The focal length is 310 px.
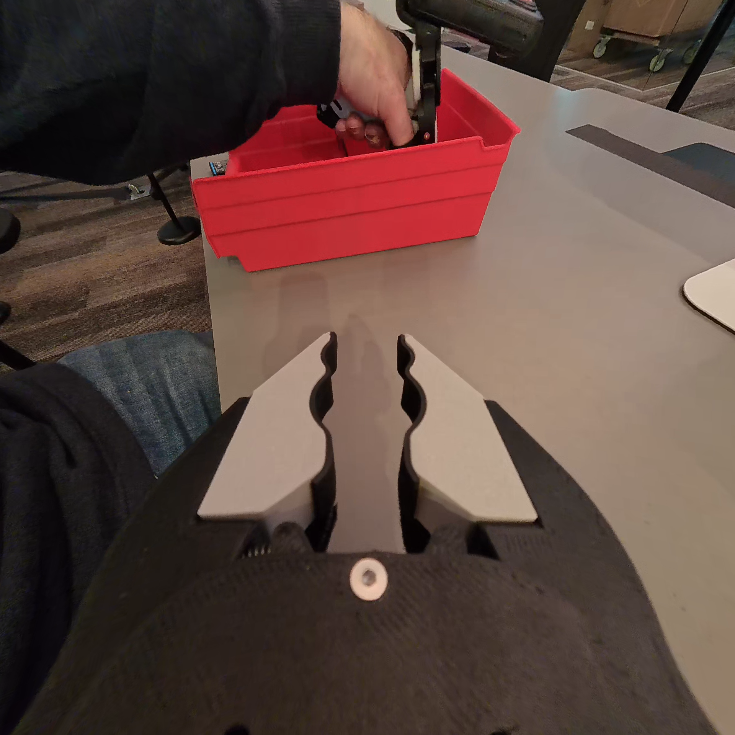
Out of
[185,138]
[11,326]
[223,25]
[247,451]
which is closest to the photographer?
[247,451]

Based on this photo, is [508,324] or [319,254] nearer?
[508,324]

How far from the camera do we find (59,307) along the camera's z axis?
56.54 inches

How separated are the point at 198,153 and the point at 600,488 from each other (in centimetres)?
38.8

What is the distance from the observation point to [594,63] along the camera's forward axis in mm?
2798

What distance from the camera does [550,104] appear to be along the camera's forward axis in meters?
0.567

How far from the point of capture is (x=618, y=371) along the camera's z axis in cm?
23.9

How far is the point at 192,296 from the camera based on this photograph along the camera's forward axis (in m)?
1.415

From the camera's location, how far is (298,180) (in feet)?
0.864

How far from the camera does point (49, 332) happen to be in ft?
4.413

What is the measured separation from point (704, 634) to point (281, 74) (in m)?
0.430

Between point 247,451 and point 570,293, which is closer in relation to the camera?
point 247,451

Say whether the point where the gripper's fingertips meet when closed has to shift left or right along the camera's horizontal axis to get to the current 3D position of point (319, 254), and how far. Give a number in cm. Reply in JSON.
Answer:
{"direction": "left", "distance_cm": 5.3}

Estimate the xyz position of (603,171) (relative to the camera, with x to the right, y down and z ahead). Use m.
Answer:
(0.317, -0.263, 0.414)

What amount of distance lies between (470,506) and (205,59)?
302 millimetres

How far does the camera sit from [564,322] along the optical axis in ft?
0.890

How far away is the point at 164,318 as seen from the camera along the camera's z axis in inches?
53.05

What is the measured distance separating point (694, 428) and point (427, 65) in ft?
1.156

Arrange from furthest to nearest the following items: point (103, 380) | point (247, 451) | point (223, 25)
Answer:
point (103, 380) > point (223, 25) > point (247, 451)

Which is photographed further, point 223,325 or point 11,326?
point 11,326

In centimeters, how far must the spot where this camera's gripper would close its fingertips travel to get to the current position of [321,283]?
19.8

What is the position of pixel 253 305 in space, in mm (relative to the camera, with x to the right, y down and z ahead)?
(-117, -64, 317)

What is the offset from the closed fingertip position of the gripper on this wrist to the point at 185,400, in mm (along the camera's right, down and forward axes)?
(-175, 47, 144)

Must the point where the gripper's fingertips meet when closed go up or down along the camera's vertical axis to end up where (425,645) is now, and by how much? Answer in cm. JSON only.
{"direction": "down", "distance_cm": 5.3}

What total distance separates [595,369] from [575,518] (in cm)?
22.7

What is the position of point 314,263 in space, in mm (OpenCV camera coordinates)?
(-60, -117, 348)

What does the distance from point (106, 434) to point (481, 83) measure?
3.033 ft
